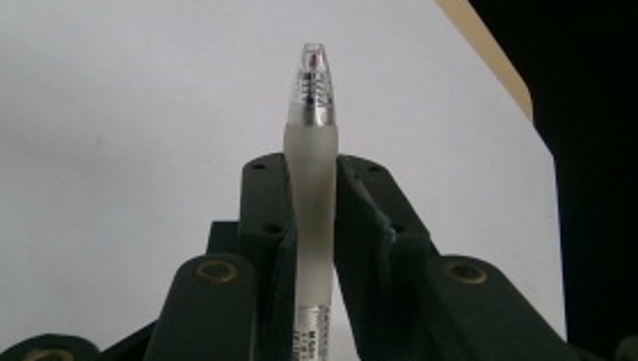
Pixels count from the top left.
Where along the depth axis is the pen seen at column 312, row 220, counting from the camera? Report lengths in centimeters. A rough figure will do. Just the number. 10
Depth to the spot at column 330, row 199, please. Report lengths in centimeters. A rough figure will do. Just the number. 10
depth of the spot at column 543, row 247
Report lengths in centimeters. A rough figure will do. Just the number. 53
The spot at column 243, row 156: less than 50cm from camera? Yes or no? Yes
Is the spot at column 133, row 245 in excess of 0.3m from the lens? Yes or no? No
